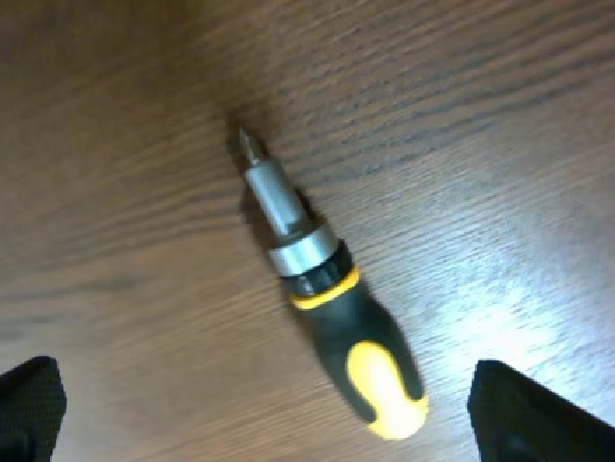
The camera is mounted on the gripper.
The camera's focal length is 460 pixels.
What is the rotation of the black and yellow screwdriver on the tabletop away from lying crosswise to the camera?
~60°
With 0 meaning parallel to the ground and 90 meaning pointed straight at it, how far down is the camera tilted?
~69°
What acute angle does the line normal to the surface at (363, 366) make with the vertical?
~3°
